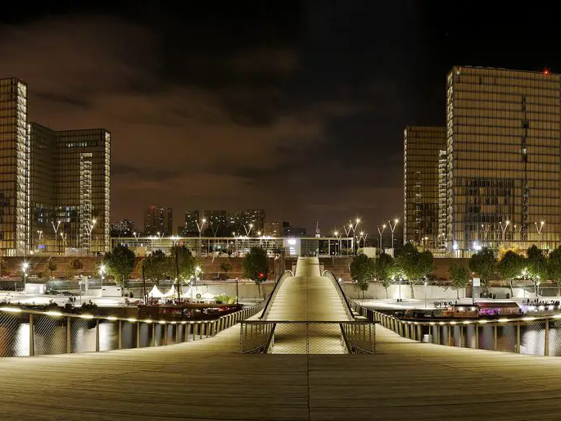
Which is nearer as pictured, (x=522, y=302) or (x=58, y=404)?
(x=58, y=404)

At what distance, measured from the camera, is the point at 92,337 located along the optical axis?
51.0 metres

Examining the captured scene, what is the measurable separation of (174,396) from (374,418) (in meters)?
2.46

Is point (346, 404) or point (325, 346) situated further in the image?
point (325, 346)

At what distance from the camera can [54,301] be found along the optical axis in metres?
63.9

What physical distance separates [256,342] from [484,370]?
12.4 m

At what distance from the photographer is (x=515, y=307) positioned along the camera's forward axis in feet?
201

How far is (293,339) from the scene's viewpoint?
29726mm

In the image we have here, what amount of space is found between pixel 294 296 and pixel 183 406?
41833 millimetres

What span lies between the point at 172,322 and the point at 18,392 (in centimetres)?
1368

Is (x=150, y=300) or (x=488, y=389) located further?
(x=150, y=300)

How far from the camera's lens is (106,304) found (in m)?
64.0

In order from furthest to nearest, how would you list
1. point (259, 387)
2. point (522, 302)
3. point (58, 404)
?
point (522, 302) > point (259, 387) > point (58, 404)

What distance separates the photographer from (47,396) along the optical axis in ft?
23.9

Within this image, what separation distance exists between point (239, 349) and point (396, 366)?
789cm

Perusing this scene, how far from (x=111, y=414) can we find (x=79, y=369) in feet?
12.0

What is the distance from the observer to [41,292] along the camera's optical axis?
74.7 metres

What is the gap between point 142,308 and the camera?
57867 millimetres

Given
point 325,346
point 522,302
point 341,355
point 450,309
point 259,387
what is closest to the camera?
point 259,387

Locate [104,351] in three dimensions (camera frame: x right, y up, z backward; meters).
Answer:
(-3.89, -3.13, -13.60)

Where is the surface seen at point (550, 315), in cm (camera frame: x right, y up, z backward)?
(648, -254, -1564)

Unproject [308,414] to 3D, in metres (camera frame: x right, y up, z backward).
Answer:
(0.29, -2.15, -6.62)

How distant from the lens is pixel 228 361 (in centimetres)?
1182
